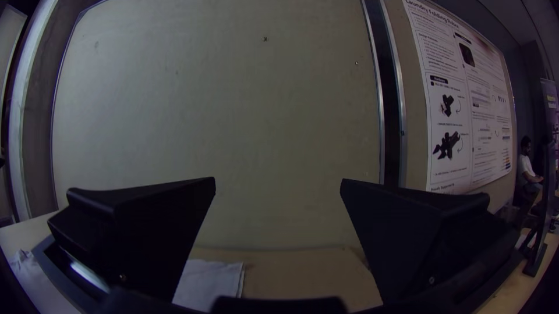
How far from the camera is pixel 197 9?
1.952ft

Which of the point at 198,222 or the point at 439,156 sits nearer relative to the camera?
the point at 198,222

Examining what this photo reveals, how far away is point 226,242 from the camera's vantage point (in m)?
0.533

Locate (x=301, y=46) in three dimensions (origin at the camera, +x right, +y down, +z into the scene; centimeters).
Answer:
(7.4, -27.9, 60.1)

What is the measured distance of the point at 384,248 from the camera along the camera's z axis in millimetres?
63

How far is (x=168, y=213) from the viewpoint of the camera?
0.207ft

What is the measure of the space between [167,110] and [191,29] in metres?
0.294

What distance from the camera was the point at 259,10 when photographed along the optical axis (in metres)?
0.605

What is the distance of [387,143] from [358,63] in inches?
11.06

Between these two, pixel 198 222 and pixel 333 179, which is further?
pixel 333 179

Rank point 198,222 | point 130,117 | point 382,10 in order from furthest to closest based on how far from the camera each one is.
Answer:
1. point 382,10
2. point 130,117
3. point 198,222

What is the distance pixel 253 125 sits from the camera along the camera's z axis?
0.573 meters

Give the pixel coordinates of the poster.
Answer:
[483, 166]

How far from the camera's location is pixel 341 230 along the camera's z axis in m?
0.557

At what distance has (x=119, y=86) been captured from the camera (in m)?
0.558

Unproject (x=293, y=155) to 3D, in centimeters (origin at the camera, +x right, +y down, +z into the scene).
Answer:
(4.4, 6.6, 57.1)

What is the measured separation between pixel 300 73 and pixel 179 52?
41.4 centimetres

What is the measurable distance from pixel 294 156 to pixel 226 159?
19.6cm
